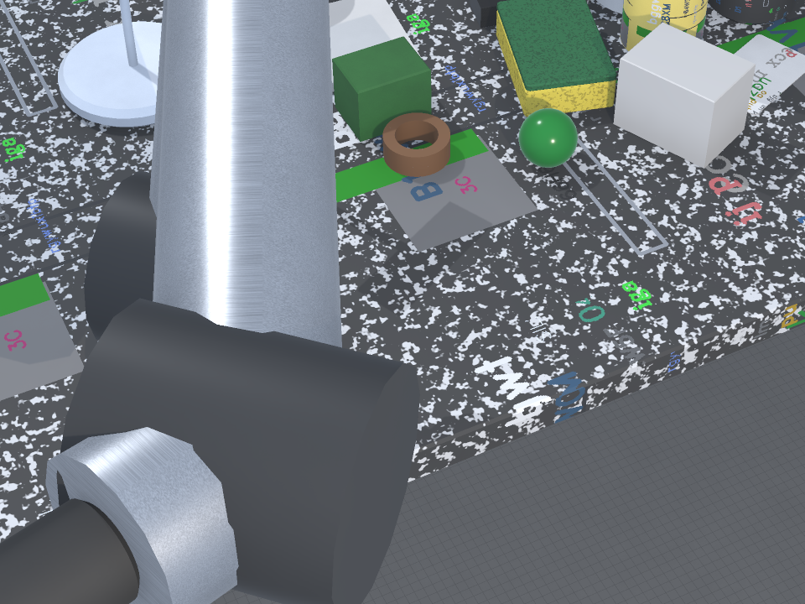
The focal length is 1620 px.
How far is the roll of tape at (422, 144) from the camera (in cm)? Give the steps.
True size ≈ 4.8 cm
Endpoints: (383, 144), (449, 144)
Apparent size = 449 - 383 = 66 px
Distance from the camera = focal length × true size / apparent size = 1620 × 4.8 / 66 = 117.8 cm
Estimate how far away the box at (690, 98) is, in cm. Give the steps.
True size ≈ 10.4 cm
Endpoints: (619, 66), (744, 123)
Apparent size = √((744 - 619)² + (123 - 66)²) = 137 px
Distance from the camera = focal length × true size / apparent size = 1620 × 10.4 / 137 = 123.0 cm
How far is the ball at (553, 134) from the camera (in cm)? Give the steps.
True size ≈ 4.2 cm
Endpoints: (521, 151), (574, 124)
Apparent size = √((574 - 521)² + (151 - 124)²) = 59 px
Distance from the camera = focal length × true size / apparent size = 1620 × 4.2 / 59 = 115.3 cm
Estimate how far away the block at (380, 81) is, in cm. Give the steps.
True size ≈ 5.6 cm
Endpoints: (369, 47), (393, 119)
Apparent size = √((393 - 369)² + (119 - 47)²) = 76 px
Distance from the camera = focal length × true size / apparent size = 1620 × 5.6 / 76 = 119.4 cm
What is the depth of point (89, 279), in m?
0.929
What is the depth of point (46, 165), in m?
1.193
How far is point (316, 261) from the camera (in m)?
0.695
